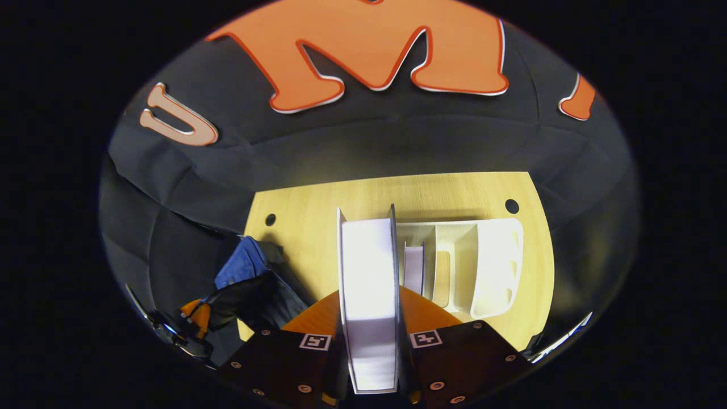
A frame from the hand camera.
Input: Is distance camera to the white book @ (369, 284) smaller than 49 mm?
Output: no
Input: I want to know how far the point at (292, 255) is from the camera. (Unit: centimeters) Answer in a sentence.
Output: The estimated depth of the point at (292, 255) from the camera is 56.6 cm.
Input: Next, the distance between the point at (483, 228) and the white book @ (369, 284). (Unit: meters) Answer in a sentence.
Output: The distance separating the point at (483, 228) and the white book @ (369, 284) is roughly 0.288 m.
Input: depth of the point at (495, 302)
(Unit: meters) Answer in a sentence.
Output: Looking through the camera, the point at (495, 302) is about 0.256 m away.
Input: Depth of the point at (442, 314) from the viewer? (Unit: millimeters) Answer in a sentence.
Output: The point at (442, 314) appears at a camera distance of 85 mm.
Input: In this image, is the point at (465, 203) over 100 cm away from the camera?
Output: no
